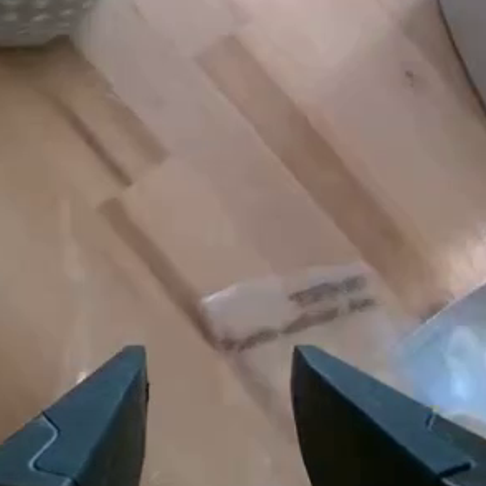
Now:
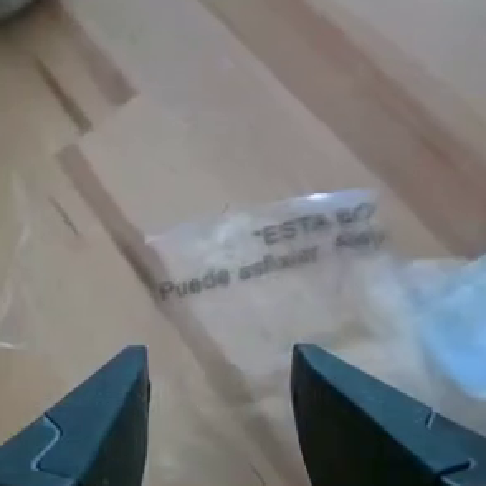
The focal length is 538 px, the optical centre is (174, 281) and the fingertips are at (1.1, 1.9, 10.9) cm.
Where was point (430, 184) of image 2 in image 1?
[395, 265]
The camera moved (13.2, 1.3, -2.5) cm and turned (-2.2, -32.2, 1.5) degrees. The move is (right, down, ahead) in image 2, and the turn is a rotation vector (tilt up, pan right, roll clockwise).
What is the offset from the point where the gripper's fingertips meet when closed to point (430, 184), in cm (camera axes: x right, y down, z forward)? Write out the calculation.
Match in image 1: (395, 265)
Lens distortion: small
With the camera's turn undone = (395, 265) rotated by (2.2, 32.2, -1.5) degrees = (930, 213)
Shift in x = 930 − 430 = 500 px
Pixels from centre = 930 − 174 = 756 px
Depth = (focal length × move right − pixels from centre × move ahead) ÷ shift = (538 × 13.2 − 756 × (-2.5)) ÷ 500 = (7101.6 − (-1890)) ÷ 500 = 8991.6 ÷ 500 = 18.0 cm
Right of the camera = (x − centre x) × depth ÷ focal length = (430 − 174) × 18.0 ÷ 538 = 8.6 cm
Down from the camera = (y − centre y) × depth ÷ focal length = (184 − 281) × 18.0 ÷ 538 = -3.2 cm
From the fingertips = (right, down, depth) − fingertips = (8.6, -3.2, 18.0) − (1.1, 1.9, 10.9) = (7.5, -5.1, 7.1) cm
Between the fingers? no
